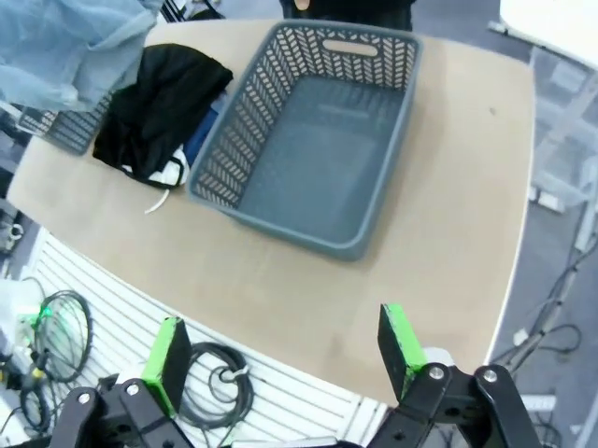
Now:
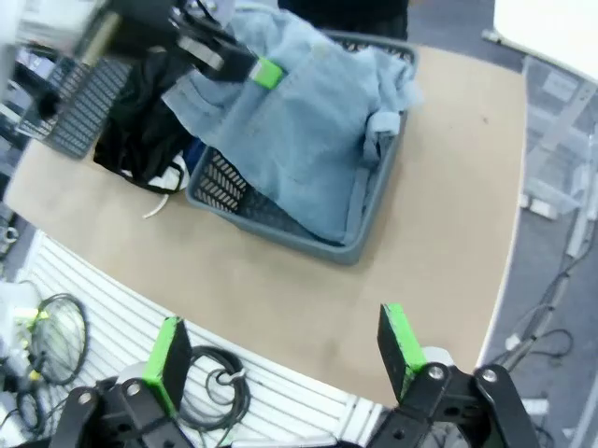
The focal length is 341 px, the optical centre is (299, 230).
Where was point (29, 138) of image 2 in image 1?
[30, 135]
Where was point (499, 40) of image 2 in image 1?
[506, 31]
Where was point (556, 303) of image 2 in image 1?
[564, 298]
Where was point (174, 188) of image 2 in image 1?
[174, 182]
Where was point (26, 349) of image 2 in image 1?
[29, 347]
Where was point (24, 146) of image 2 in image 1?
[27, 142]
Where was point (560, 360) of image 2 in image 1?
[568, 356]
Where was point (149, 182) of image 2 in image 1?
[150, 177]
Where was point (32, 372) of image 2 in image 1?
[35, 370]
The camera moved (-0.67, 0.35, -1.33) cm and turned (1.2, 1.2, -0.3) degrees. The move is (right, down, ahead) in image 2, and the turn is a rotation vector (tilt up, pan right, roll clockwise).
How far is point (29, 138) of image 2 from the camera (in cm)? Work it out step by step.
Same point in image 1: (30, 135)
Lens distortion: too large to triangulate
Depth ≈ 215.6 cm
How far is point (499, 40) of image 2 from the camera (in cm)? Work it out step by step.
Same point in image 1: (506, 31)
Lens distortion: too large to triangulate
Depth ≈ 149.9 cm
